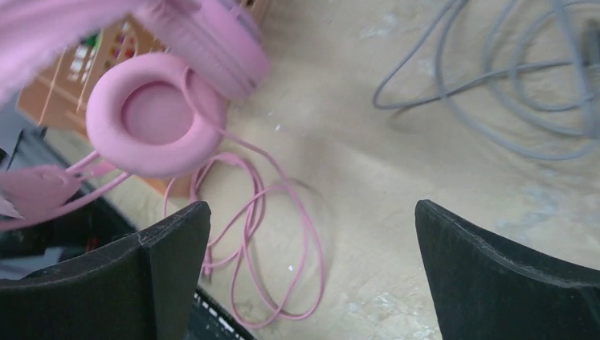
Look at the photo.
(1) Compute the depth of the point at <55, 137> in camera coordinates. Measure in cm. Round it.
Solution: Looks like 67 cm.
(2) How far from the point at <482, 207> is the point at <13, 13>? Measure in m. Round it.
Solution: Roughly 0.34 m in a straight line.
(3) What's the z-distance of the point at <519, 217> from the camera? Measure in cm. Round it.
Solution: Estimated at 29 cm.
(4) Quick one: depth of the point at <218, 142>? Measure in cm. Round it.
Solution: Close to 29 cm.
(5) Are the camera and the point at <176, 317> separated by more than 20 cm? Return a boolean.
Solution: false
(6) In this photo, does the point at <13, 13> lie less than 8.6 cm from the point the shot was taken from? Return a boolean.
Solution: false
